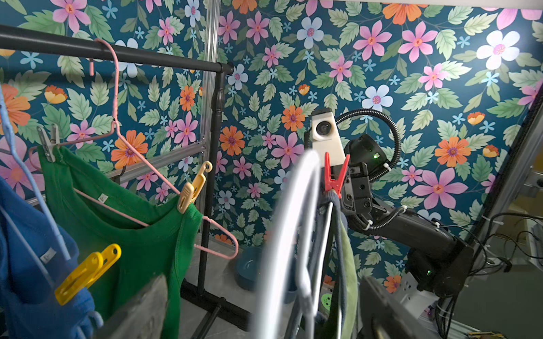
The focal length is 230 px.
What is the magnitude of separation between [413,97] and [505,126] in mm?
257

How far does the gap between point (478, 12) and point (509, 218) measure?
0.584 meters

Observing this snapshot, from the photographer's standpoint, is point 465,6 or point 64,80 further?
point 465,6

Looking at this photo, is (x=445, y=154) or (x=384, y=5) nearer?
(x=384, y=5)

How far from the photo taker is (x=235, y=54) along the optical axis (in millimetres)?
871

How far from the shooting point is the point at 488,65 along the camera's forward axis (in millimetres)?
644

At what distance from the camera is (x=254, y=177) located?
3.271 ft

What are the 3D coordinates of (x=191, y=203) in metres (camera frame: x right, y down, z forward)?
(-0.106, 0.042, 0.303)

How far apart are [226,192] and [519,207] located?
1017mm

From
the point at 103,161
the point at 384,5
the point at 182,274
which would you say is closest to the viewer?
the point at 182,274

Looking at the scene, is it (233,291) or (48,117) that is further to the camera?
(233,291)

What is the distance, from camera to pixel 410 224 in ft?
1.545

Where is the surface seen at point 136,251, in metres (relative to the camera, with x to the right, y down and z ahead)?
(-0.202, 0.114, 0.343)

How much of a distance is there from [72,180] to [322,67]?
0.737 meters

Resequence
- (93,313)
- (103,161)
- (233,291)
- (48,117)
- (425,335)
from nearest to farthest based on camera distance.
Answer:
(425,335) < (93,313) < (48,117) < (103,161) < (233,291)

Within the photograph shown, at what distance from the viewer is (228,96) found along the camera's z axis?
928 millimetres

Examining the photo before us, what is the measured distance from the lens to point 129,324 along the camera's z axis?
0.068 meters

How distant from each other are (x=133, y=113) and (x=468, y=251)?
0.862 meters

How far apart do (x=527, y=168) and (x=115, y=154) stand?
1161 millimetres

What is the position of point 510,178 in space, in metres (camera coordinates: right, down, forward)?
(0.700, 0.024, 0.687)

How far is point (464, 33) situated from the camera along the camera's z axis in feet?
2.097

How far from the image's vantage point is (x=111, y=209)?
13.71 inches

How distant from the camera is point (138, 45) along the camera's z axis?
600 mm
